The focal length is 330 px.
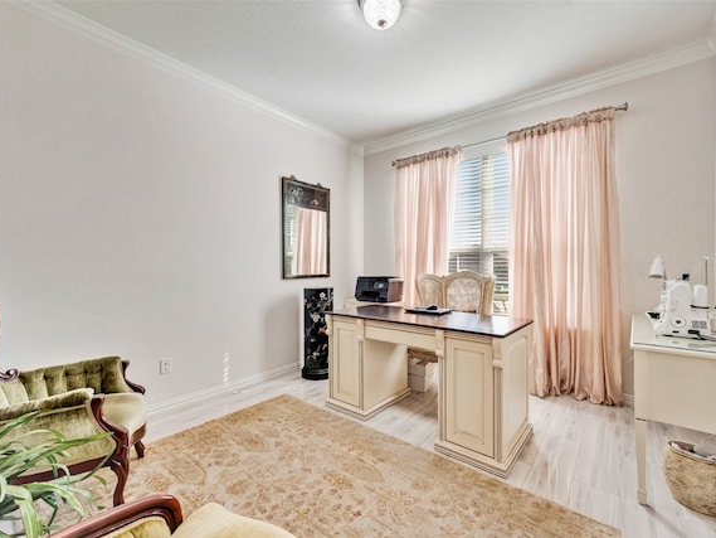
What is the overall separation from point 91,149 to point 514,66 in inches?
124

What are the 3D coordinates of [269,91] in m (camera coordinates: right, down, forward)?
(-0.80, -1.63, 3.07)

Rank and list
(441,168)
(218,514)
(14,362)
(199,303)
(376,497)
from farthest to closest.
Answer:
(441,168) → (199,303) → (14,362) → (376,497) → (218,514)

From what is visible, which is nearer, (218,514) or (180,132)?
(218,514)

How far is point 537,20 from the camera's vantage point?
2.10 m

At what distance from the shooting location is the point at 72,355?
7.30ft

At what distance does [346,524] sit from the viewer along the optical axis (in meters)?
1.50

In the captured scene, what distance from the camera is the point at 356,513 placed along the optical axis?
1.56m

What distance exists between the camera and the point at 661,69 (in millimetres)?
2422

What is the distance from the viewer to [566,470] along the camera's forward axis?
5.90 ft

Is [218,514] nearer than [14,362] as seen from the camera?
Yes

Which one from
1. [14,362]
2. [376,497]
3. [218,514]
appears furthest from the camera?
[14,362]

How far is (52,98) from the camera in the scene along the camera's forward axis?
2152mm

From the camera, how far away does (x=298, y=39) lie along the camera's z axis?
2360mm

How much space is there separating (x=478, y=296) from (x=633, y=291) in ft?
3.91

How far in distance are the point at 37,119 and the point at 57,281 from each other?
993 mm

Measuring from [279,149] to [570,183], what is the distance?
279 cm

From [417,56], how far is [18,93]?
8.42 feet

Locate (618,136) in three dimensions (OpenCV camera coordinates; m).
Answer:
(2.15, -1.09, 2.60)

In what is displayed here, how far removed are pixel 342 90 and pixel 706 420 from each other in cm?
328

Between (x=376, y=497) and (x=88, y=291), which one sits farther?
(x=88, y=291)

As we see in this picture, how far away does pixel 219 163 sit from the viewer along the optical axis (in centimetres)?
298

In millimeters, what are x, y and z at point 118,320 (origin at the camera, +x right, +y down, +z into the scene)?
(-1683, 365, 2421)
